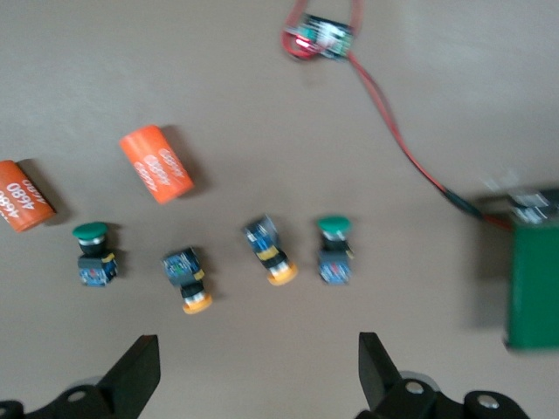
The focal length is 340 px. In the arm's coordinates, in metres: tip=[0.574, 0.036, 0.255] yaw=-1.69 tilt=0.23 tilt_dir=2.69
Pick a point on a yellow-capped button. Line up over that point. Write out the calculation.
Yellow-capped button: pixel (189, 279)
Where the gripper would land: (289, 199)
Gap right in the picture ≈ -0.126 m
Gap up in the picture ≈ -0.096 m
Picture right, in the arm's axes = (cos(yaw), sin(yaw)) = (cos(-1.69), sin(-1.69)) = (-0.119, -0.993)
Picture up, in the arm's axes = (-sin(yaw), cos(yaw)) = (0.993, -0.119)
Move = gap right * picture right + gap up * picture up = -0.126 * (-0.119, -0.993) + (-0.096) * (0.993, -0.119) = (-0.080, 0.137) m
Target = tip + move = (0.574, 0.036) + (-0.080, 0.137) = (0.494, 0.173) m
Length of the move = sqrt((-0.080)^2 + 0.137^2) = 0.159 m
Lined up before the move (within 0.02 m)? 0.159 >= 0.02, so no
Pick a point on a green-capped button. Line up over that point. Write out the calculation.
Green-capped button: pixel (93, 252)
Where the gripper would land: (289, 199)
Gap right in the picture ≈ -0.249 m
Gap up in the picture ≈ -0.063 m
Picture right, in the arm's axes = (cos(yaw), sin(yaw)) = (cos(-1.69), sin(-1.69)) = (-0.119, -0.993)
Picture up, in the arm's axes = (-sin(yaw), cos(yaw)) = (0.993, -0.119)
Move = gap right * picture right + gap up * picture up = -0.249 * (-0.119, -0.993) + (-0.063) * (0.993, -0.119) = (-0.033, 0.255) m
Target = tip + move = (0.574, 0.036) + (-0.033, 0.255) = (0.541, 0.291) m
Length of the move = sqrt((-0.033)^2 + 0.255^2) = 0.257 m
Lined up before the move (within 0.02 m)? 0.257 >= 0.02, so no
